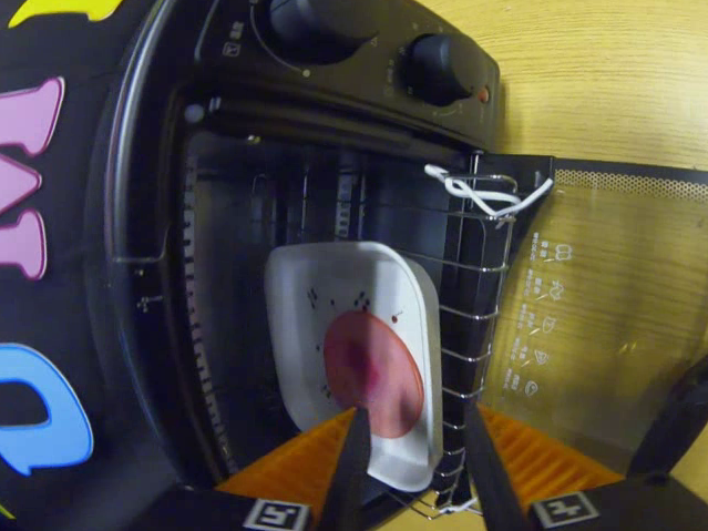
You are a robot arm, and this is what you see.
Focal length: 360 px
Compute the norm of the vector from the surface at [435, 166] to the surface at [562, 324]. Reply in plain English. About 12.7 cm, straight-line.
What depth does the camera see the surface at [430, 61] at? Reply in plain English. Around 12.3 cm.
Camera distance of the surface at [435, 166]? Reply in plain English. Roughly 17.1 cm.
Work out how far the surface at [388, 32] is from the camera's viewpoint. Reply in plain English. I'd say 11.7 cm.
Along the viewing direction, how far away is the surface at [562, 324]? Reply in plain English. 18.5 cm from the camera.
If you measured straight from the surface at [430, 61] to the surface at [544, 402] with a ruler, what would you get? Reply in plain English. They're about 23.2 cm apart.
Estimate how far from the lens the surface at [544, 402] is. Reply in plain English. Around 19.7 cm.
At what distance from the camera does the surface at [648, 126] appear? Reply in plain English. Roughly 13.3 cm.
